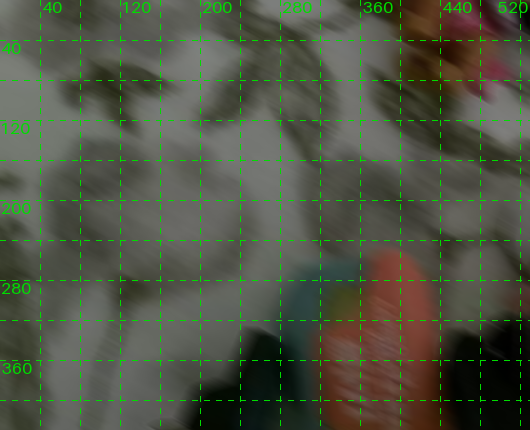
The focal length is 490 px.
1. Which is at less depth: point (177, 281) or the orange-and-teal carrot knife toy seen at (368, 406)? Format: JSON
{"answer": "orange-and-teal carrot knife toy seen at (368, 406)"}
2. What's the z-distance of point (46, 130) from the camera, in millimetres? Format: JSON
{"answer_mm": 144}
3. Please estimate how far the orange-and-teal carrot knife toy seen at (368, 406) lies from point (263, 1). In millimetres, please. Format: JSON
{"answer_mm": 129}
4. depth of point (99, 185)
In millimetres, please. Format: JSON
{"answer_mm": 142}
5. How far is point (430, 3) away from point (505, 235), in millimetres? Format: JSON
{"answer_mm": 78}
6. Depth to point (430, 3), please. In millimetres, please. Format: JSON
{"answer_mm": 133}
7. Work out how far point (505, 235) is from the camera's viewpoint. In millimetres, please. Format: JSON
{"answer_mm": 143}
